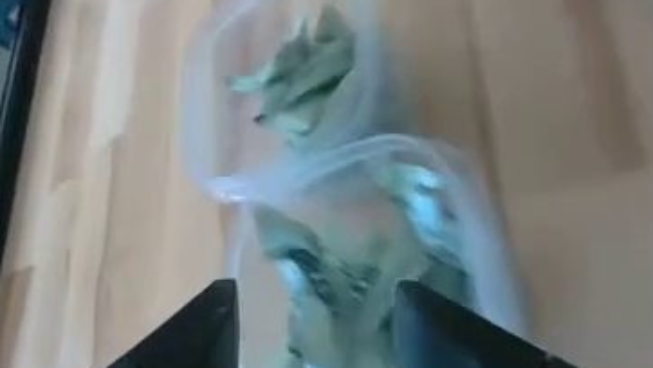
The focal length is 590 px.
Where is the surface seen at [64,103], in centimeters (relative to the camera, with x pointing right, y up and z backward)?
(-19.6, 6.0, -41.9)

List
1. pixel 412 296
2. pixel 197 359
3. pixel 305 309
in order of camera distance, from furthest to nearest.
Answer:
1. pixel 305 309
2. pixel 412 296
3. pixel 197 359

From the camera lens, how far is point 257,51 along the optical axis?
30.3 centimetres

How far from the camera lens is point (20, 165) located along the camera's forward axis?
432mm

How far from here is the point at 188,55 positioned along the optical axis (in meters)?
0.34

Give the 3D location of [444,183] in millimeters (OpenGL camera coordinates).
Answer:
(29, 0, -152)

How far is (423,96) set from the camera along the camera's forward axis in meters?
0.23

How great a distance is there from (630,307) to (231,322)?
129mm

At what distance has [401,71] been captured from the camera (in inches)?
9.55

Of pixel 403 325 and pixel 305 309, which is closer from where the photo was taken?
pixel 403 325

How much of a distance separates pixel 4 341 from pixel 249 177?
0.27 m

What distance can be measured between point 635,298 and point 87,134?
33.5cm

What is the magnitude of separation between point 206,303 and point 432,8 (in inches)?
7.43

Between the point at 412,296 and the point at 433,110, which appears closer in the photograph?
the point at 412,296

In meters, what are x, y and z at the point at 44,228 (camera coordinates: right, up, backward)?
(-0.193, -0.030, -0.380)

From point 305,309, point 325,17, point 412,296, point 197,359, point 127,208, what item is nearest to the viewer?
point 197,359

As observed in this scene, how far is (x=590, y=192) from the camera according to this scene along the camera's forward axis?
0.19 meters

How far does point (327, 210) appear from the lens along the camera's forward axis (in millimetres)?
190

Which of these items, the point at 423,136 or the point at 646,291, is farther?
the point at 423,136

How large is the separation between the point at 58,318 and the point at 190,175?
0.13m

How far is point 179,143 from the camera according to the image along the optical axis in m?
0.32

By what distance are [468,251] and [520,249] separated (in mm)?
55

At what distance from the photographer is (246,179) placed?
19.6 centimetres
